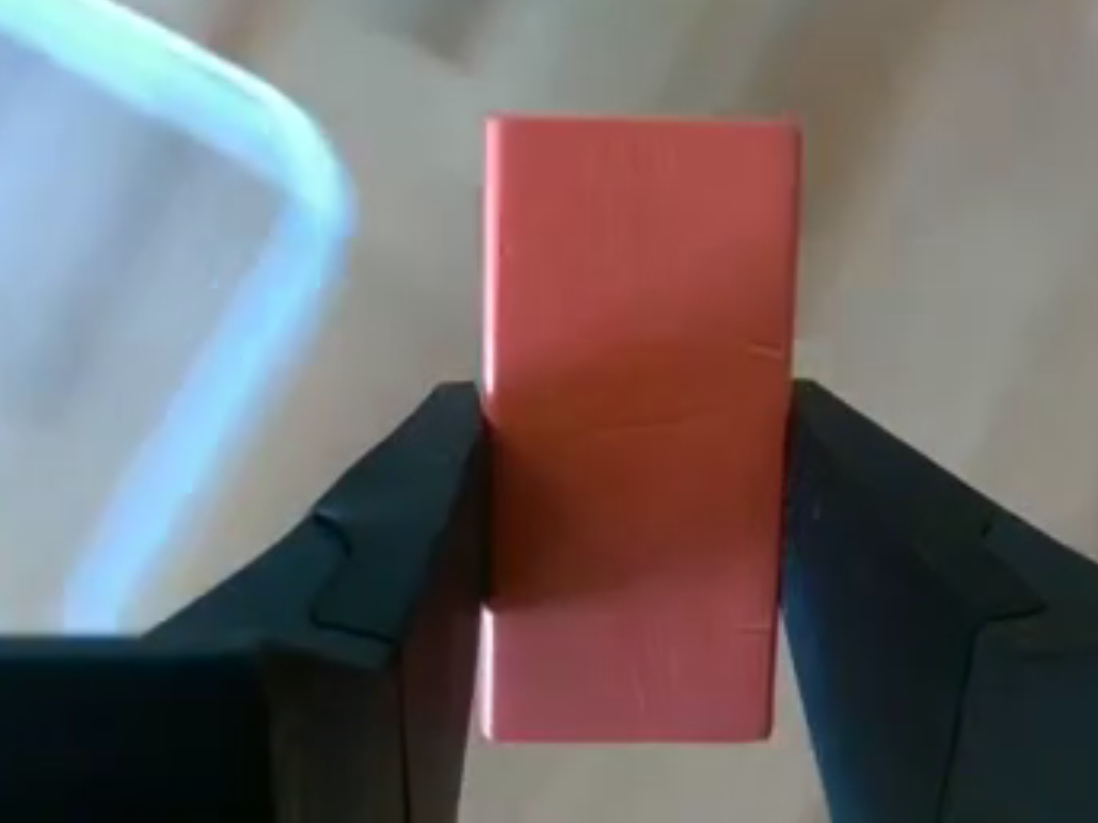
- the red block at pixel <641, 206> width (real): 0.03 meters
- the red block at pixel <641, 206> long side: 0.06 meters
